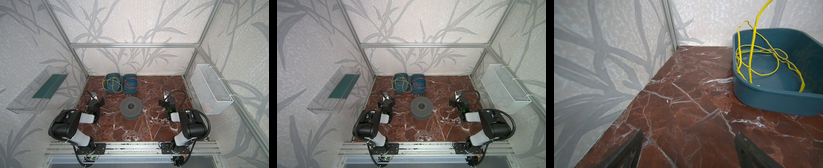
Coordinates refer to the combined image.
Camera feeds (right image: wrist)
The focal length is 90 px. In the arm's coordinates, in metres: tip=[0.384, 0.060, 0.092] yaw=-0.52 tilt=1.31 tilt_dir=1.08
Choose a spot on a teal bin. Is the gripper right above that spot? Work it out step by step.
Teal bin: at (772, 98)
Spot straight below the gripper: (694, 160)
Offset right in the image ≈ 0.132 m
Offset up in the image ≈ 0.059 m
Image right, in the arm's axes = (cos(yaw), sin(yaw)) = (cos(-0.52), sin(-0.52)) = (0.868, -0.497)
Image up, in the arm's axes = (-sin(yaw), cos(yaw)) = (0.497, 0.868)
Move = offset right * image right + offset up * image up = 0.132 * (0.868, -0.497) + 0.059 * (0.497, 0.868) = (0.144, -0.014) m
Target = tip + move = (0.384, 0.060) + (0.144, -0.014) = (0.528, 0.046) m
Distance to move = sqrt(0.144^2 + (-0.014)^2) = 0.145 m
Lined up (within 0.02 m)? 0.145 >= 0.02, so no
